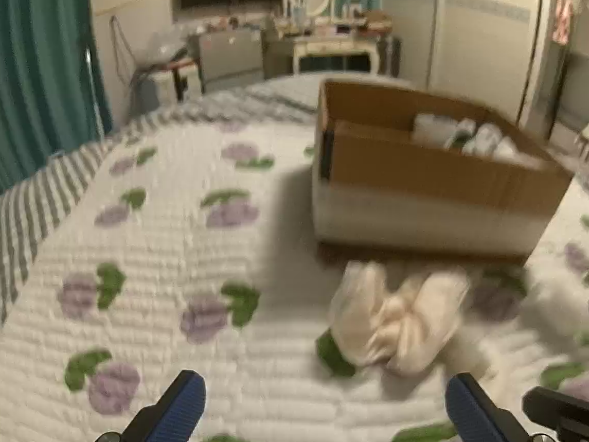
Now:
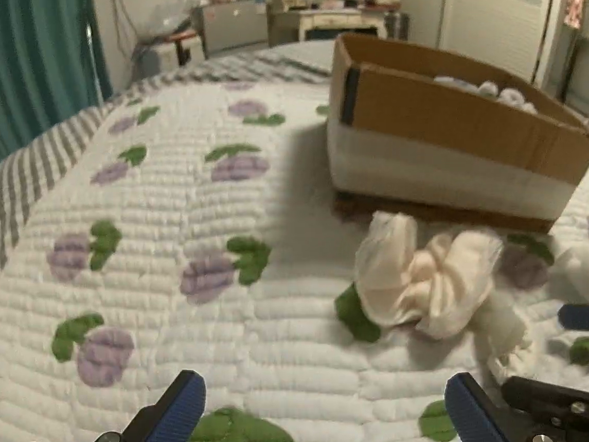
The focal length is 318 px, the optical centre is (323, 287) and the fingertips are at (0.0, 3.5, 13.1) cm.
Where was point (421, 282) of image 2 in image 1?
[391, 323]
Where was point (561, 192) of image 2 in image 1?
[534, 227]
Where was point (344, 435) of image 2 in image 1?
out of view
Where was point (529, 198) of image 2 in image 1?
[501, 235]
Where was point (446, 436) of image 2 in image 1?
out of view
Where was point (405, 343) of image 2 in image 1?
[378, 379]
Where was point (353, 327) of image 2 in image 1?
[332, 364]
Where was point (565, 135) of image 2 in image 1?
[533, 176]
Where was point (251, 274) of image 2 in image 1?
[243, 317]
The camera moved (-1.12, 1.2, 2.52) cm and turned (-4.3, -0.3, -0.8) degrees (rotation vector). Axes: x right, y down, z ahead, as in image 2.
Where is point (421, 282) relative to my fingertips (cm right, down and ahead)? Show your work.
Same point in image 1: (391, 323)
Lens distortion: small
Corrected for the turn = (391, 323) rotated by (4.3, 0.3, 0.8) degrees = (392, 300)
Parallax in x = 392 - 421 = -29 px
Pixels from centre = 392 - 323 = 69 px
Depth = (focal length * move right - pixels from centre * move ahead) / parallax = (318 * (-1.12) - 69 * 2.52) / (-29) = (-356.16 - 173.88) / (-29) = -530.04 / (-29) = 18.3 cm
Right of the camera ≈ 5.8 cm
Down from the camera ≈ -0.3 cm
Offset = (right, down, depth) - fingertips = (5.8, -0.3, 18.3) - (0.0, 3.5, 13.1) = (5.8, -3.8, 5.2) cm
Between the fingers? no
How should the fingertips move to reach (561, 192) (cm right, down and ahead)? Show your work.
Same point in image 1: (534, 227)
Lens distortion: too large to triangulate
Depth by eye ≈ 20.4 cm
Right of the camera ≈ 20.2 cm
Down from the camera ≈ -8.1 cm
Offset = (right, down, depth) - fingertips = (20.2, -8.1, 20.4) - (0.0, 3.5, 13.1) = (20.2, -11.6, 7.3) cm
Between the fingers? no
